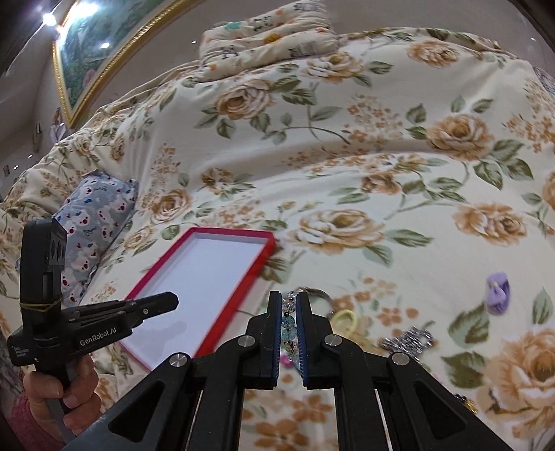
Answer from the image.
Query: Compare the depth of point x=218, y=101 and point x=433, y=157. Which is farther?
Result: Point x=218, y=101.
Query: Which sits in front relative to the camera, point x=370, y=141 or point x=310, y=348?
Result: Point x=310, y=348.
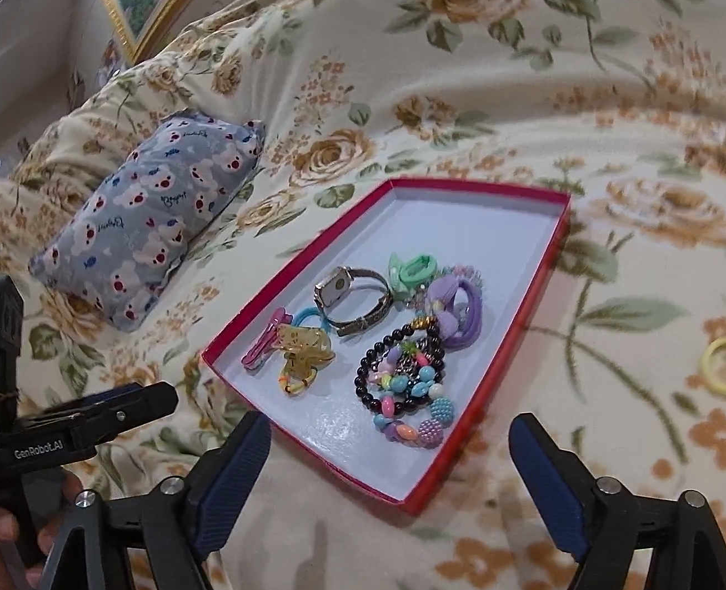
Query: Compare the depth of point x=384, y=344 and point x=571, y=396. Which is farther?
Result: Point x=384, y=344.
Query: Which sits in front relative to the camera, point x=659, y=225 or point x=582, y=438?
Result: Point x=582, y=438.
